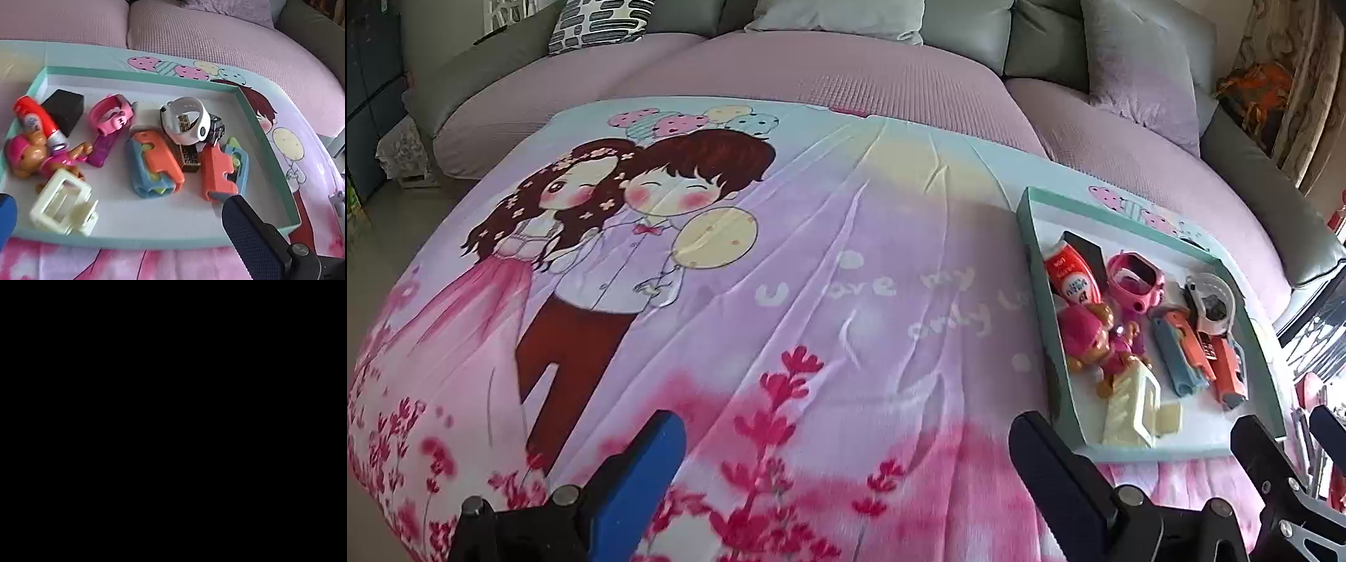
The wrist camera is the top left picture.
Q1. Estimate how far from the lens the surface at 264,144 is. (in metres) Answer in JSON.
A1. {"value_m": 0.304}

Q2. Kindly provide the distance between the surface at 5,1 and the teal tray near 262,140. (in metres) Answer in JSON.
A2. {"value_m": 0.781}

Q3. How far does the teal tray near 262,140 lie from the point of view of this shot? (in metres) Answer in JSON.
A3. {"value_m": 0.310}

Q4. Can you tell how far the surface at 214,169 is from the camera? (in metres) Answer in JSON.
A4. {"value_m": 0.253}

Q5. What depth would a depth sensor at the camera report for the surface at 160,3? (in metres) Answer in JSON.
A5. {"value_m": 0.802}

